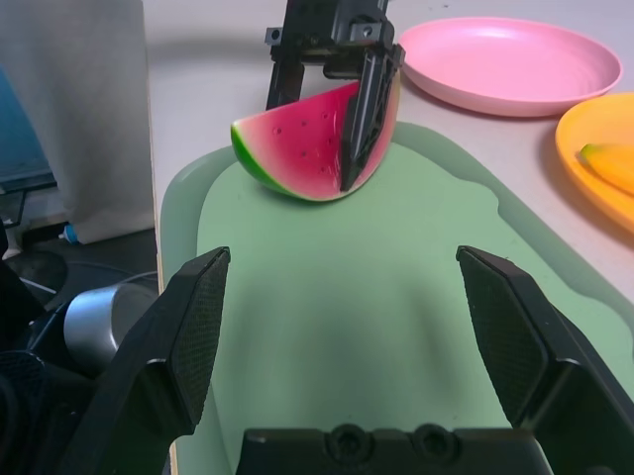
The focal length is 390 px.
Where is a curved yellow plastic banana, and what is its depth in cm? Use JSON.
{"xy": [610, 160], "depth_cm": 24.1}
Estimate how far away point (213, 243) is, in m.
0.227
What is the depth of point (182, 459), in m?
0.155
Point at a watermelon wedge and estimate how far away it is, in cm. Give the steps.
Location: (287, 143)
Edge pixels: (311, 97), (343, 195)
Size in the image = sqrt((343 - 311)^2 + (195 - 97)^2) = 103 px
Physical size ≈ 6.3 cm
Distance from the camera = focal length * physical size / size in the image = 390 * 6.3 / 103 = 23.9 cm
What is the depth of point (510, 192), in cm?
25.3
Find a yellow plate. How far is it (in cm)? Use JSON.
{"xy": [601, 119], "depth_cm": 29.3}
